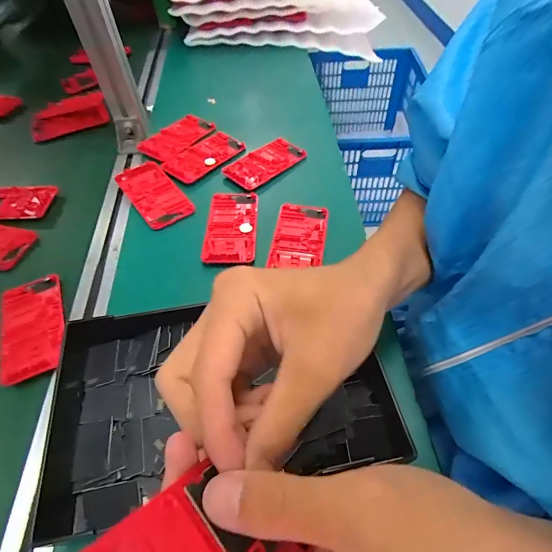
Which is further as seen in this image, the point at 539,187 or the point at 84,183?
the point at 84,183

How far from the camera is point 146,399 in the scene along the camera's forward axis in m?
0.304

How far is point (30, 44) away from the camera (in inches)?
29.43

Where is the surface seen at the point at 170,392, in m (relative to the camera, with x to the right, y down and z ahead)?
(-0.052, 0.058, 0.180)

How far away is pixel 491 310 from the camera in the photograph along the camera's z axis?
244mm

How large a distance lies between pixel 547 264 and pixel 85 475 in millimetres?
344

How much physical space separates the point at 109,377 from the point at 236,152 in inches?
14.64

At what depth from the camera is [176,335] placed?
0.328 meters

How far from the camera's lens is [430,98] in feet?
0.887

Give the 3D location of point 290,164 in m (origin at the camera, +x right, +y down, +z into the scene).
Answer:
(0.021, -0.163, 0.524)

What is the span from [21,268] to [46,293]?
7.9cm

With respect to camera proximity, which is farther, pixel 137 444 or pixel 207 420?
pixel 137 444

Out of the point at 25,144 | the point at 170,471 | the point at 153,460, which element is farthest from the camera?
the point at 25,144

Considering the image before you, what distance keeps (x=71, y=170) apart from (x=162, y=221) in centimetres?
31.0

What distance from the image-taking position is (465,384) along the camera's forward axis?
26.8 centimetres

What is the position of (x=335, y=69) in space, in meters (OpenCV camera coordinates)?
(0.265, -0.923, 1.608)

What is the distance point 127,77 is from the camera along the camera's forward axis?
539 millimetres

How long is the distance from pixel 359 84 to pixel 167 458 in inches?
72.10

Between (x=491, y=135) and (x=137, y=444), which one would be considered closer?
(x=491, y=135)

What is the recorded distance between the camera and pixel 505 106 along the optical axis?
0.213m

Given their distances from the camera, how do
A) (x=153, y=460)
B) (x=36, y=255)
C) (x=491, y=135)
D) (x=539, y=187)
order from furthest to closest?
(x=36, y=255), (x=153, y=460), (x=491, y=135), (x=539, y=187)

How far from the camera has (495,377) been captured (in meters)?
0.250

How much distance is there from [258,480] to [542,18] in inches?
10.26
